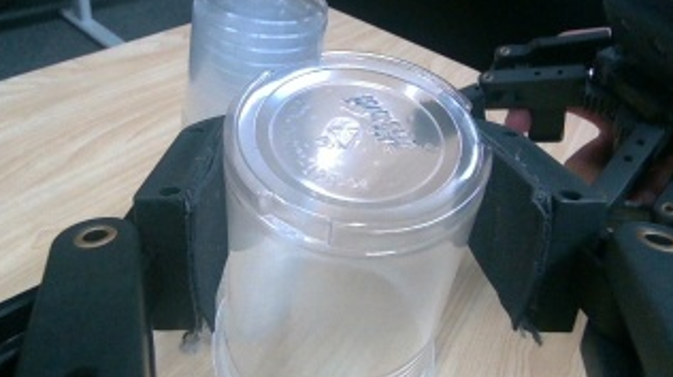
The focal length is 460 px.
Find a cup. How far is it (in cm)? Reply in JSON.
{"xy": [356, 156], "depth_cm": 8.4}
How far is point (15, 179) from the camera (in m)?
0.326
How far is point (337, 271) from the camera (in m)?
0.078
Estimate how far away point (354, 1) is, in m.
1.288
